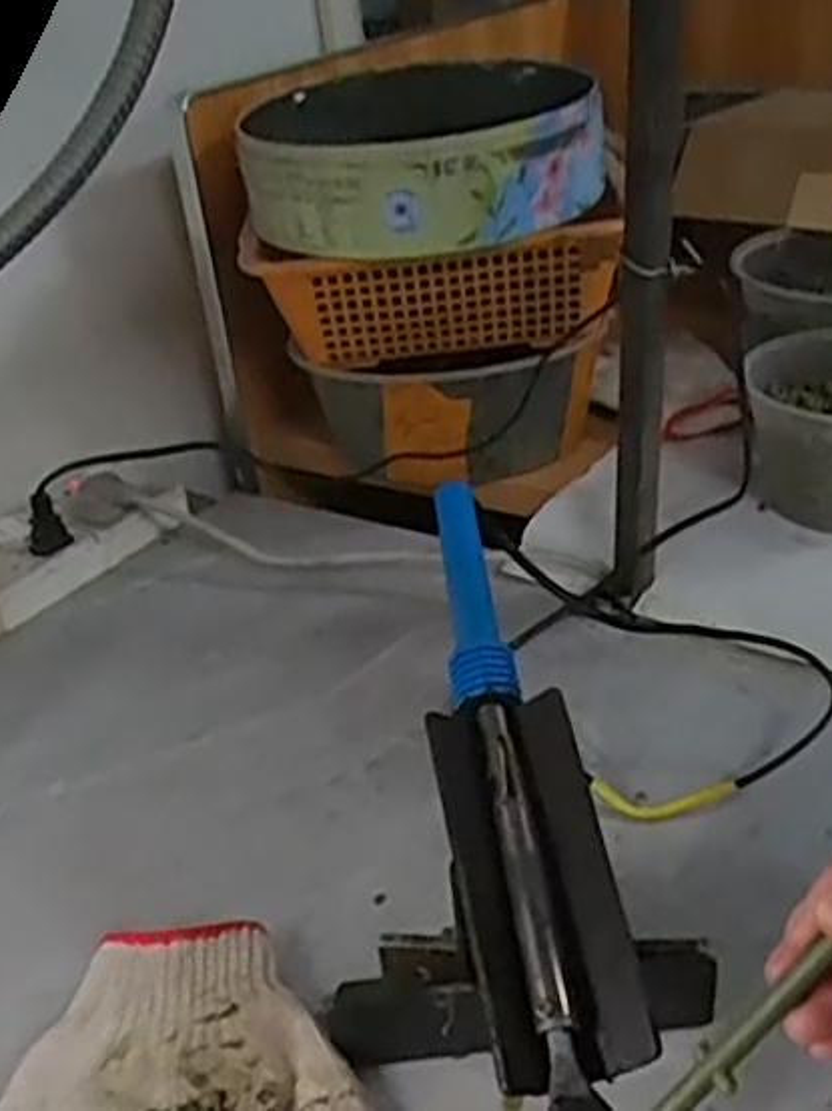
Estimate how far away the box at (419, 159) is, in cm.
84.1
